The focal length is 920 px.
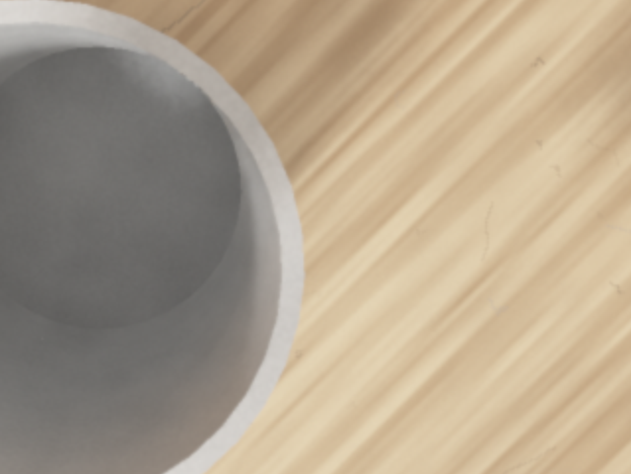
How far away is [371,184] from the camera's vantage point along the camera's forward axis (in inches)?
8.77

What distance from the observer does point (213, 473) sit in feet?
0.75

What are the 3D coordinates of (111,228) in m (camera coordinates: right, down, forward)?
(-0.047, -0.002, 0.212)

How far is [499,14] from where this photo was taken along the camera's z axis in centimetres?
22.0

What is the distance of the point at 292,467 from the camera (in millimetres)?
232

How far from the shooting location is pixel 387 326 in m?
0.23

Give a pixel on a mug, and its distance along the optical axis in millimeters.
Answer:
(28, 273), 211 millimeters

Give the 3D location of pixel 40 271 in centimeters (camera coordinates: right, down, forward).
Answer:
(-6.4, 0.8, 21.1)

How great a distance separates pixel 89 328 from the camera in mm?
214

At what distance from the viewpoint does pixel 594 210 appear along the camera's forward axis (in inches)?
9.11

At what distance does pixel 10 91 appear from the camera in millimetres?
203
